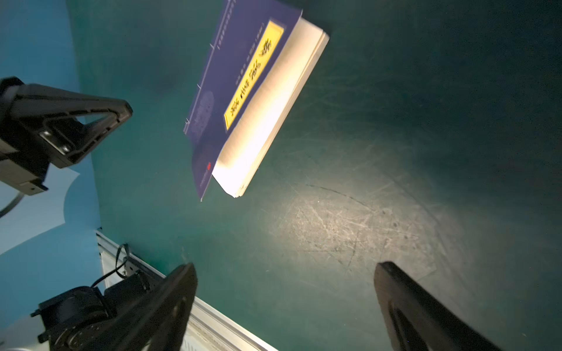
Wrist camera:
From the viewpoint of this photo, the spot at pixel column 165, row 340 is 0.080 metres away.
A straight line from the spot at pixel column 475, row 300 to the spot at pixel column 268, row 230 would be 0.175 metres long.
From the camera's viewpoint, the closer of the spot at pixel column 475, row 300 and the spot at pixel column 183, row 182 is the spot at pixel column 475, row 300.
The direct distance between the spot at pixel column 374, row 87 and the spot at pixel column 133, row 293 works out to 0.530 metres.
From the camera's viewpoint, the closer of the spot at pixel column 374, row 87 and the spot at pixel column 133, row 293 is the spot at pixel column 374, row 87.
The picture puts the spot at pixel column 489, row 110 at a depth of 0.122 metres.
